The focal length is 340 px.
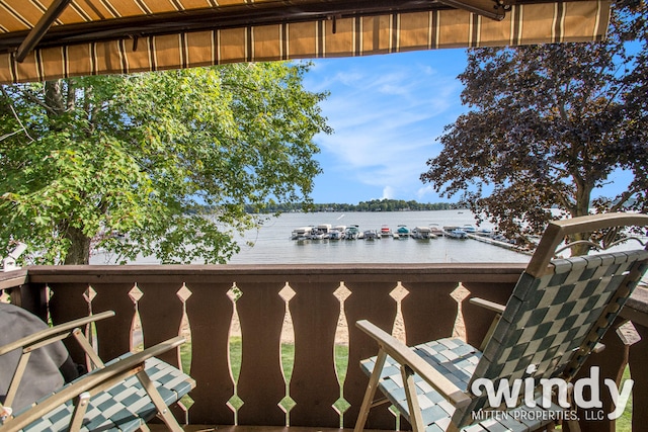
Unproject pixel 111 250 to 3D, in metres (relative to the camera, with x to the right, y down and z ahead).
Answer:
(-4.40, 0.71, 7.14)

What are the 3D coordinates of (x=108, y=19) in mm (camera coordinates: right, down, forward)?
(-1024, -935, 1639)

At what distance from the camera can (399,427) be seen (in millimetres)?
1881

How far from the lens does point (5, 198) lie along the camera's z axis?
4648 millimetres

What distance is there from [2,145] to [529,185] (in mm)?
9863

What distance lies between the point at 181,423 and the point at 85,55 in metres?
2.03

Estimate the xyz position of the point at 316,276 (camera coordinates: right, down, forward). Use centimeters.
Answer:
(-4, 33, 185)

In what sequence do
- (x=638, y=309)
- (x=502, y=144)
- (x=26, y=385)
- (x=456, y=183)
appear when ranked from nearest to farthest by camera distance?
(x=638, y=309)
(x=26, y=385)
(x=502, y=144)
(x=456, y=183)

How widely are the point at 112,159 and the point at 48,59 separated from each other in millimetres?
4013

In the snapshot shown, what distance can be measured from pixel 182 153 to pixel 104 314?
235 inches

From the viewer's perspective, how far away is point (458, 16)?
57.1 inches

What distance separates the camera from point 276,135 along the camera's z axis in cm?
912

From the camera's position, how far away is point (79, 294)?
204 centimetres

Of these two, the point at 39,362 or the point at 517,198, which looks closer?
the point at 39,362

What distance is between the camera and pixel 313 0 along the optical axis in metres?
1.50

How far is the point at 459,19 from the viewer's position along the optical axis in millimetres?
1451

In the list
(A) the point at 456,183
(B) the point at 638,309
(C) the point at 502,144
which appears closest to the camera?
(B) the point at 638,309

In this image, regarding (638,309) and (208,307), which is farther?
(208,307)

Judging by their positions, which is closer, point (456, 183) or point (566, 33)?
point (566, 33)

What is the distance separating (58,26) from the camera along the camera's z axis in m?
1.69

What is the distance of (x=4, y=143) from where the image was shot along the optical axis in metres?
5.86

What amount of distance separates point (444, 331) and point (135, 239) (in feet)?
22.4

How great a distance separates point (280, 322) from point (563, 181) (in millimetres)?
7347
